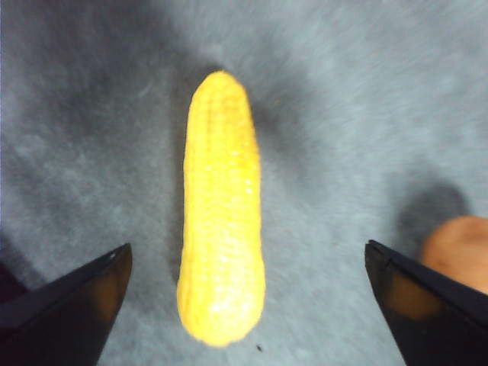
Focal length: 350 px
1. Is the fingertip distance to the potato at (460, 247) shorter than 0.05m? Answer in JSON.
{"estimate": false}
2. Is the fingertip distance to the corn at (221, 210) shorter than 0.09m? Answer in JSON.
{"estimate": true}
